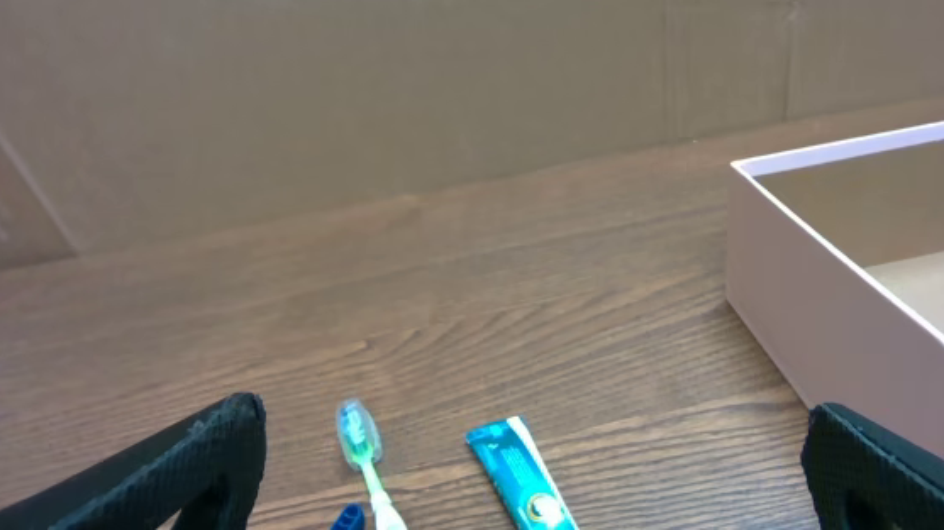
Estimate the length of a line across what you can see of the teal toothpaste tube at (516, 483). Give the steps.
Actual size ≈ 2.5 cm
Opposite edges: (500, 492), (547, 468)
Apparent size = √((547 − 500)² + (492 − 468)²) = 53 px
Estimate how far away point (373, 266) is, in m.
0.487
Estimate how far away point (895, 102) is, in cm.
64.8
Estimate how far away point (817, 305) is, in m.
0.256
